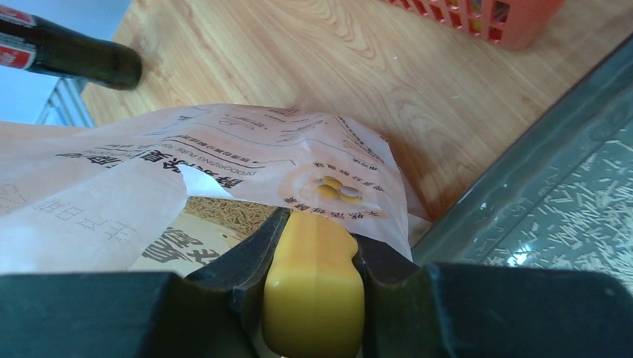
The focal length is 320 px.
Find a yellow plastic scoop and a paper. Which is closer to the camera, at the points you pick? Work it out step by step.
Yellow plastic scoop: pixel (313, 289), depth ≈ 7.2 cm
Paper: pixel (98, 184), depth ≈ 13.5 cm
Compare the depths: 7.2 < 13.5
Closer to the camera: yellow plastic scoop
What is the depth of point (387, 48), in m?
0.29
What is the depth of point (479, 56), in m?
0.26
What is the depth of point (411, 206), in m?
0.29
